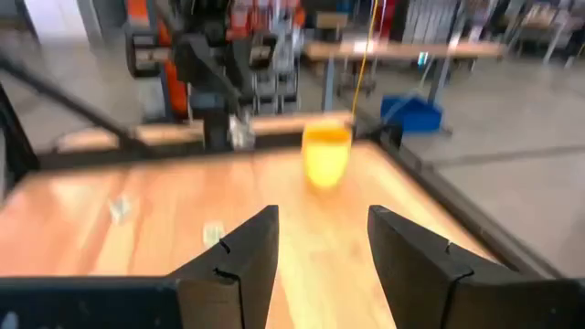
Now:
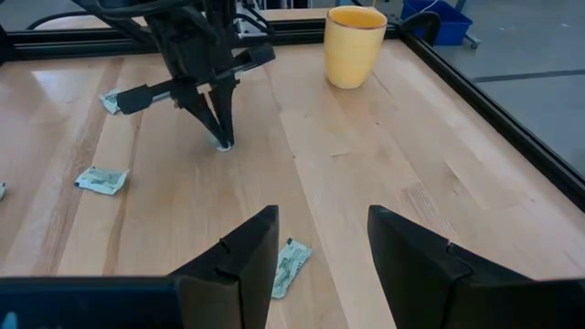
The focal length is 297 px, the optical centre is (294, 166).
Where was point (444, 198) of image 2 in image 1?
hidden
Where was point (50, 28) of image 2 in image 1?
[72, 142]
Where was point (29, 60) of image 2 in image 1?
[49, 169]
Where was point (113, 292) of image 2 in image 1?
on the gripper
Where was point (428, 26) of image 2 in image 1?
[389, 133]
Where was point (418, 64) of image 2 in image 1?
[386, 164]
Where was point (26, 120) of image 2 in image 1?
[40, 227]
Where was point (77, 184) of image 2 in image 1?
hidden
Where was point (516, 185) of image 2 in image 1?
hidden
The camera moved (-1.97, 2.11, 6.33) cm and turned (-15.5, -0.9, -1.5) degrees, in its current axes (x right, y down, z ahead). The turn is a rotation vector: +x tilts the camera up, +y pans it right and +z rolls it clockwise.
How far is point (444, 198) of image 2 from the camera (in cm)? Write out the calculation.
Match in image 1: hidden, so can't triangulate
Estimated depth ~ 33.3 cm
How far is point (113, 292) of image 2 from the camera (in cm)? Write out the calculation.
Match in image 1: it moves with the camera, so can't triangulate
Estimated depth ~ 3.5 cm
